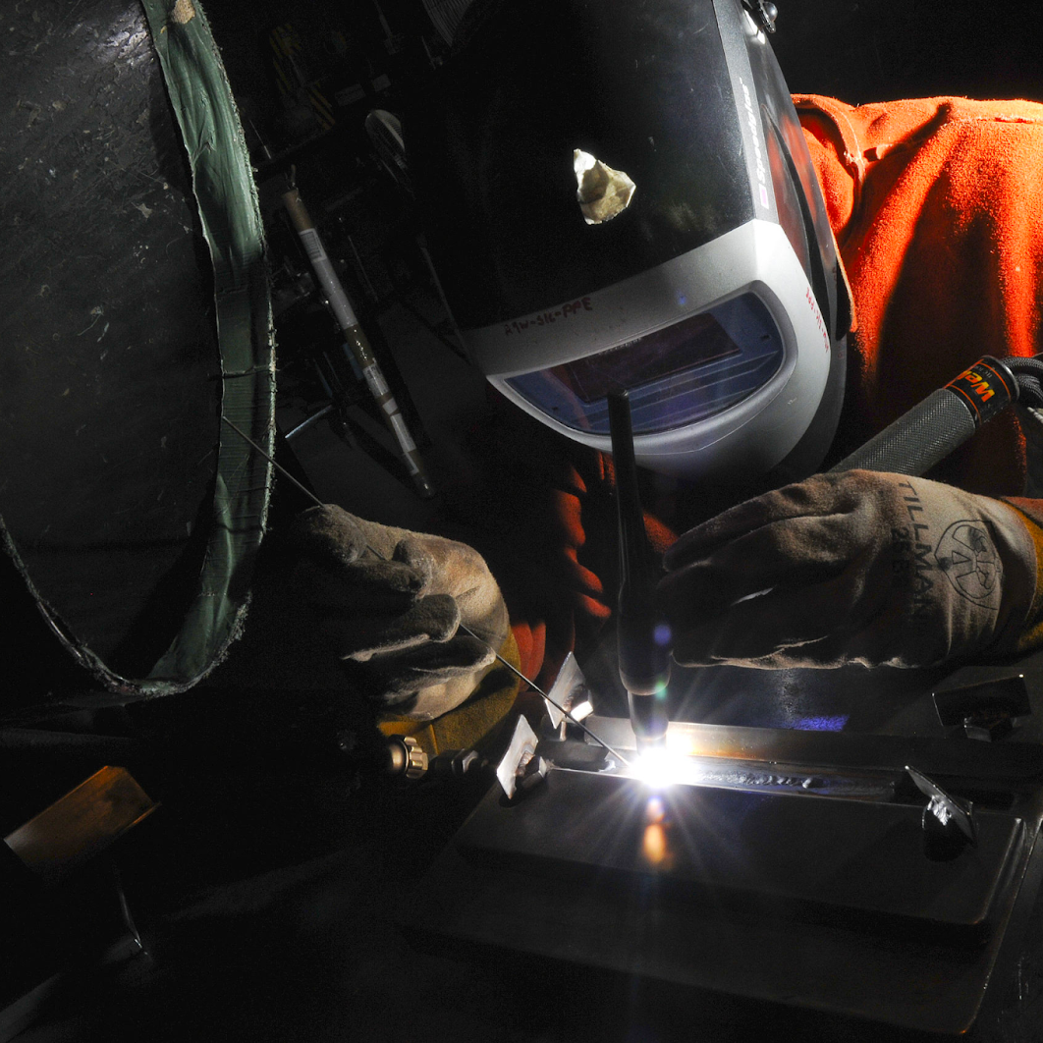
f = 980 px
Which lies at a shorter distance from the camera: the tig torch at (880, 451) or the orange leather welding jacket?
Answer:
the tig torch
